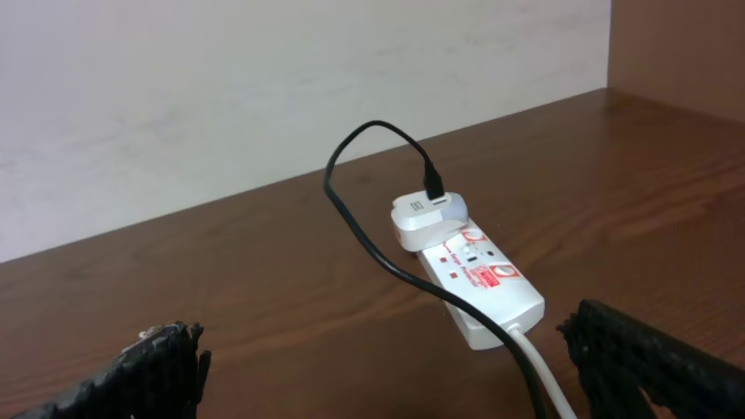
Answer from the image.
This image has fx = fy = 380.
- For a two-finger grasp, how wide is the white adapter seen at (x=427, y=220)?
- 2.6 in
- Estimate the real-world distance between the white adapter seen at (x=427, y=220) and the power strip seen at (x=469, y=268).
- 2.2 in
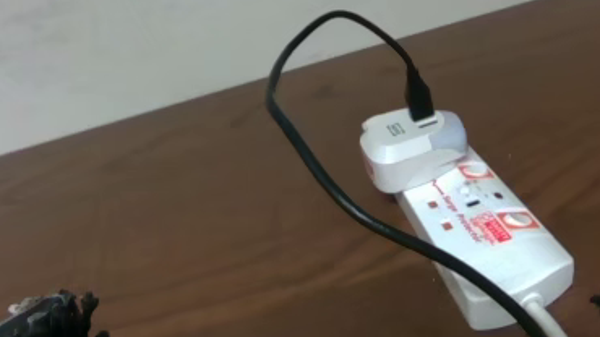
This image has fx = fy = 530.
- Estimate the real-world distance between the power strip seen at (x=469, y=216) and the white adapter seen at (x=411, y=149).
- 2.2 in
